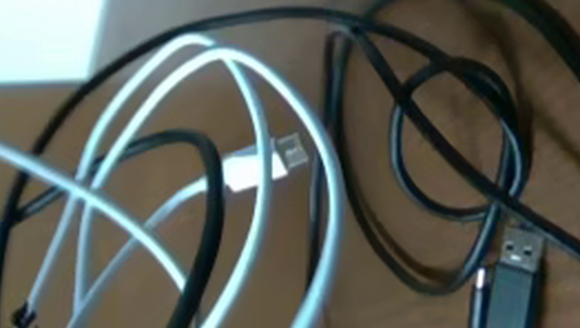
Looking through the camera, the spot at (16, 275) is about 96 centimeters away.
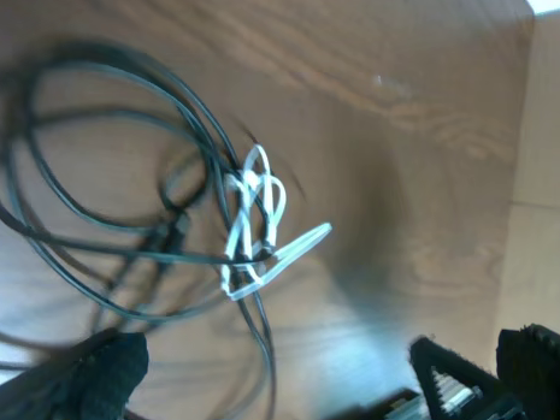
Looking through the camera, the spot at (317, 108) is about 40 centimeters away.
